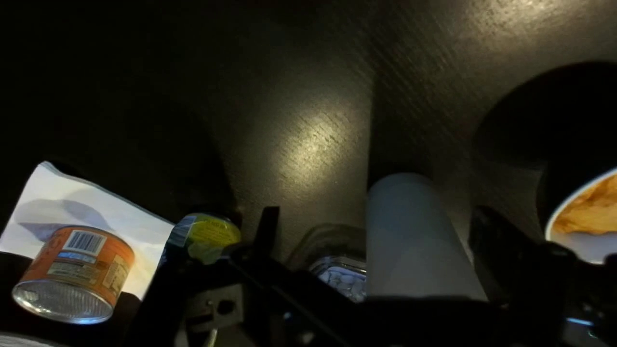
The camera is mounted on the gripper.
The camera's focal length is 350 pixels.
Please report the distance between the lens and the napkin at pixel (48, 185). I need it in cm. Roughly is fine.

32 centimetres

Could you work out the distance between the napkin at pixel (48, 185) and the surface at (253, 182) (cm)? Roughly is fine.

18 centimetres

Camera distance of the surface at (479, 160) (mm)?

283 millimetres

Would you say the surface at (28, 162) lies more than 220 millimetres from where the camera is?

yes

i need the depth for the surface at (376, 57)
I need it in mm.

227 millimetres

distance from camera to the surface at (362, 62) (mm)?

230 millimetres

